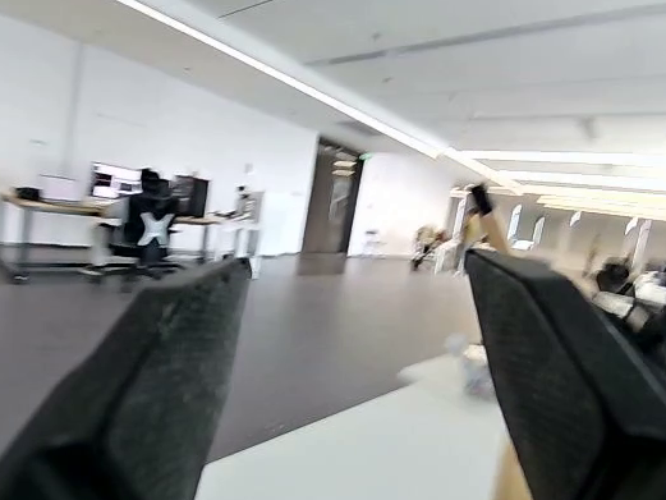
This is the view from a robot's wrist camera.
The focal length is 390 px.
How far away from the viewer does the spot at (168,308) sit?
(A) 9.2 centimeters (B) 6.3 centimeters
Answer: B
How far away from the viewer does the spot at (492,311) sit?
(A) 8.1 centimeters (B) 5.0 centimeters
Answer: A
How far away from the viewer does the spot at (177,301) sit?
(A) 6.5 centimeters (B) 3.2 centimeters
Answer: A
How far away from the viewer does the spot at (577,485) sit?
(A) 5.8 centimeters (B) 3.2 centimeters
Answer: A
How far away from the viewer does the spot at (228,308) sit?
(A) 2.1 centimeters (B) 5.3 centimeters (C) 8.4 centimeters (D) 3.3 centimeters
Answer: C
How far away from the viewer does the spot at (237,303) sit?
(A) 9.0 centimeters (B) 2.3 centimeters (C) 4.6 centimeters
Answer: A
